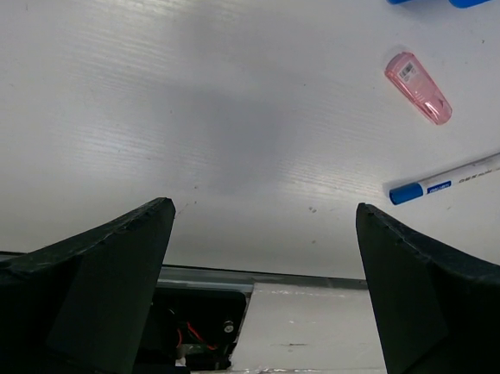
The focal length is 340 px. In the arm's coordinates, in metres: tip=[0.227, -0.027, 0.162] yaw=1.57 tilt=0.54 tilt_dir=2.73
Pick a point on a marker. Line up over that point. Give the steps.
Marker: pixel (477, 169)
Where the gripper would land: (228, 121)
Gap right in the picture ≈ 0.257 m
Gap up in the picture ≈ -0.063 m
Picture right, in the arm's axes = (cos(yaw), sin(yaw)) = (cos(1.57), sin(1.57)) = (0.001, 1.000)
Picture up, in the arm's axes = (-sin(yaw), cos(yaw)) = (-1.000, 0.001)
Move = gap right · picture right + gap up · picture up = 0.257 · (0.001, 1.000) + (-0.063) · (-1.000, 0.001) = (0.063, 0.257) m
Target = tip + move = (0.227, -0.027) + (0.063, 0.257) = (0.290, 0.230) m
Length of the move = √(0.063² + 0.257²) = 0.265 m
Lined up already (within 0.02 m)? 0.265 ≥ 0.02, so no
